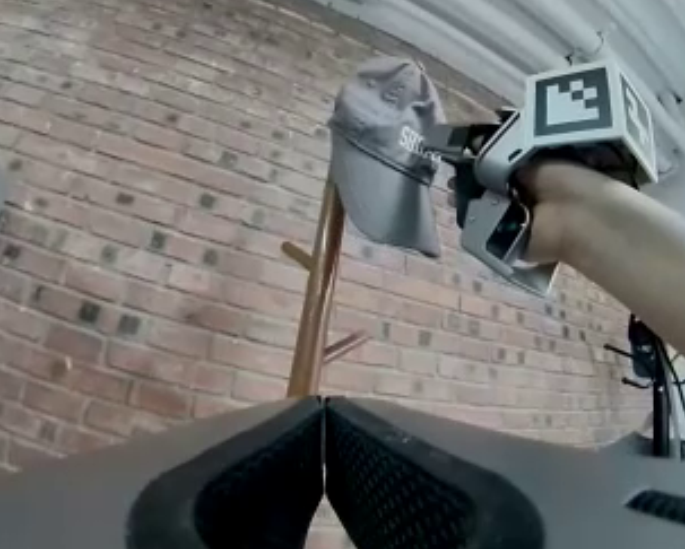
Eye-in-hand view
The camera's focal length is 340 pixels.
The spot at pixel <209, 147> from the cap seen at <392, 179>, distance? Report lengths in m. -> ~0.573 metres
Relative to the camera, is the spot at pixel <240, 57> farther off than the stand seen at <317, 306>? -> yes
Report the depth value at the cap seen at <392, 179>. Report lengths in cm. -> ~31.2 centimetres
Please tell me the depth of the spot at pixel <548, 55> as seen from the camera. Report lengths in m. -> ~1.073 metres
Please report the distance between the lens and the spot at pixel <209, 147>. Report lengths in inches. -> ~28.1 inches
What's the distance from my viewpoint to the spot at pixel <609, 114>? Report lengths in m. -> ~0.156 metres
